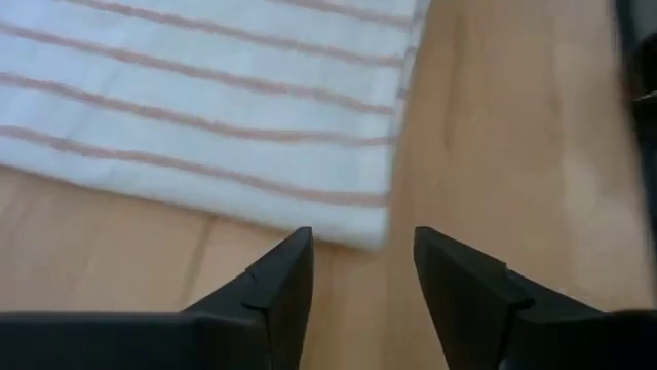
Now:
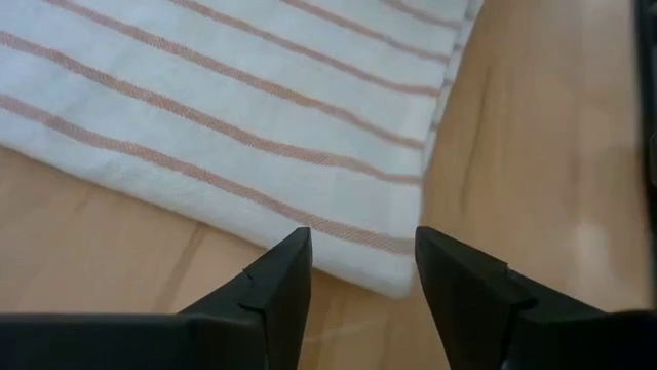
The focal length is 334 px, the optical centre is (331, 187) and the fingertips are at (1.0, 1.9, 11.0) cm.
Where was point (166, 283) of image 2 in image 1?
[187, 270]
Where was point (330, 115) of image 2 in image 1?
[301, 97]
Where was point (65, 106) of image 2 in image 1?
[66, 128]
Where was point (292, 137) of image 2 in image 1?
[267, 122]
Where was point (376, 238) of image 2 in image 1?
[352, 198]
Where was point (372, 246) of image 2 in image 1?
[349, 206]
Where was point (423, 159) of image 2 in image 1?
[393, 123]
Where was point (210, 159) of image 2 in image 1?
[194, 153]
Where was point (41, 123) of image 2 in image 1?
[50, 147]
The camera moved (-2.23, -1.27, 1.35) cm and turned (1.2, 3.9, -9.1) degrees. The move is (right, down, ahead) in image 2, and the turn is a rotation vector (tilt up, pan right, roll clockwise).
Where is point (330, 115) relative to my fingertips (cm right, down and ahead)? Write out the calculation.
Match in image 1: (301, 97)
Lens distortion: small
Without the rotation = (301, 97) rotated by (-1.2, -3.9, 9.1) degrees = (292, 98)
Shift in x = 292 - 330 = -38 px
Pixels from centre = 292 - 331 = -39 px
Depth = (focal length × move right - pixels from centre × move ahead) / shift = (334 × (-2.23) - (-39) × 1.35) / (-38) = (-744.82 - (-52.65)) / (-38) = -692.17 / (-38) = 18.2 cm
Right of the camera = (x - centre x) × depth / focal length = (330 - 331) × 18.2 / 334 = -0.1 cm
Down from the camera = (y - centre y) × depth / focal length = (115 - 187) × 18.2 / 334 = -3.9 cm
Offset = (right, down, depth) - fingertips = (-0.1, -3.9, 18.2) - (1.0, 1.9, 11.0) = (-1.1, -5.8, 7.2) cm
Between the fingers? no
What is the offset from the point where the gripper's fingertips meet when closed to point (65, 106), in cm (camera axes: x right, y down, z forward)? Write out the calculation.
Match in image 1: (66, 128)
Lens distortion: small
Without the rotation = (66, 128) rotated by (-1.2, -3.9, 9.1) degrees = (41, 87)
Shift in x = 41 - 65 = -24 px
Pixels from centre = 41 - 331 = -290 px
Depth = (focal length × move right - pixels from centre × move ahead) / shift = (334 × (-2.23) - (-290) × 1.35) / (-24) = (-744.82 - (-391.5)) / (-24) = -353.32 / (-24) = 14.7 cm
Right of the camera ≈ -11.9 cm
Down from the camera ≈ -3.6 cm
Offset = (right, down, depth) - fingertips = (-11.9, -3.6, 14.7) - (1.0, 1.9, 11.0) = (-12.9, -5.5, 3.7) cm
Between the fingers? no
